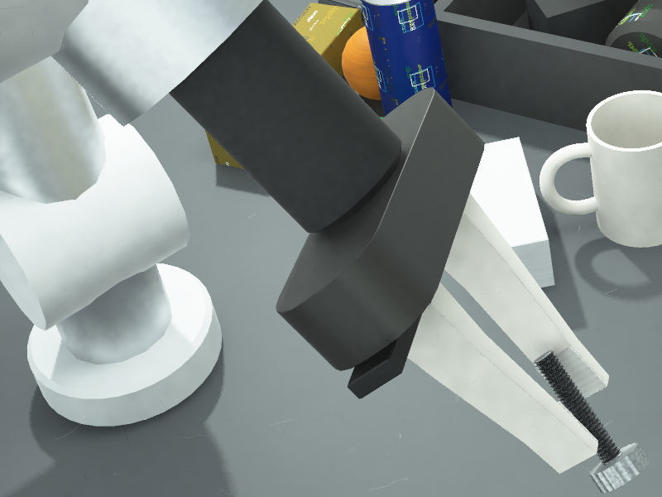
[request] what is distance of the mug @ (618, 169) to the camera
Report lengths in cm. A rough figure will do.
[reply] ~103 cm
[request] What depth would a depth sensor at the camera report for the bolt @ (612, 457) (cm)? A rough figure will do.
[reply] ~51 cm
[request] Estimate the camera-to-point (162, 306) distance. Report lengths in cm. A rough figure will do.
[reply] ~104 cm
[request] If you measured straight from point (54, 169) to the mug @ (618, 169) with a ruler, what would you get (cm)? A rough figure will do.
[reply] ~37 cm
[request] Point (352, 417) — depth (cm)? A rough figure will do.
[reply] ~100 cm
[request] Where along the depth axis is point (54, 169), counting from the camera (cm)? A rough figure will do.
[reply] ~94 cm
